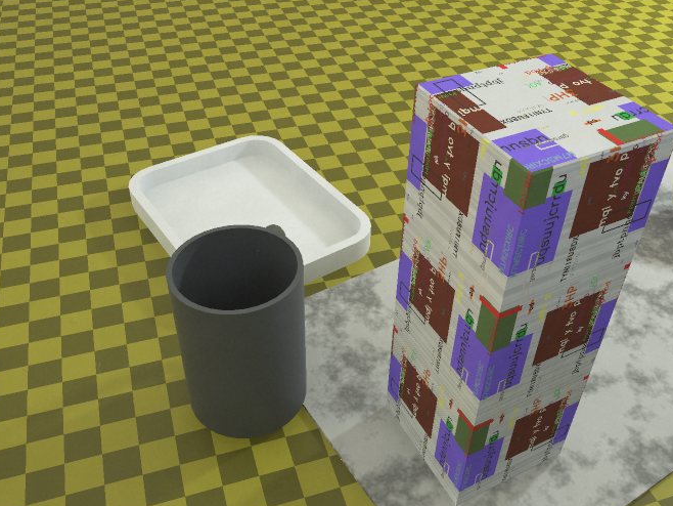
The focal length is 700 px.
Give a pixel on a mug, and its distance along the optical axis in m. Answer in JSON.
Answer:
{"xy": [247, 345], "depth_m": 0.353}

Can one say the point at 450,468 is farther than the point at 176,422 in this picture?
No

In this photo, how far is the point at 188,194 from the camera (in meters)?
0.586

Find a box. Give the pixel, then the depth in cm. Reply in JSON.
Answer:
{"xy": [512, 259], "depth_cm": 25.9}

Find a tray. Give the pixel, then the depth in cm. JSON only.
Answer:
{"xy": [252, 198], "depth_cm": 58.2}

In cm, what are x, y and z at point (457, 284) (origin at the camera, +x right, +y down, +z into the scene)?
(5.2, 1.4, 30.1)

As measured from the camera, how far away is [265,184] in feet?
1.961

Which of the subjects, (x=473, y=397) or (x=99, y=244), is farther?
(x=99, y=244)

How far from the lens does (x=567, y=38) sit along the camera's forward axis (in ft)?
2.807

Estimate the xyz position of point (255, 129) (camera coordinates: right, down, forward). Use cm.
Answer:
(-7.9, -11.9, 67.5)

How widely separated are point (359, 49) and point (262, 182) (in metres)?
0.298

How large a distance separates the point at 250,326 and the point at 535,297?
0.140 m

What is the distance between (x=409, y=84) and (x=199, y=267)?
43.5 centimetres

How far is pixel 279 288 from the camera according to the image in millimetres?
410

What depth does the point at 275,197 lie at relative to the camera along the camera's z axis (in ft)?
1.916

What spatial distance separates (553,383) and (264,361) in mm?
146

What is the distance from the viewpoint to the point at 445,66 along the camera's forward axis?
31.09 inches

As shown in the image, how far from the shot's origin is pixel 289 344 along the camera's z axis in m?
0.372

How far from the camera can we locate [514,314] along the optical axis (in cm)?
28.3
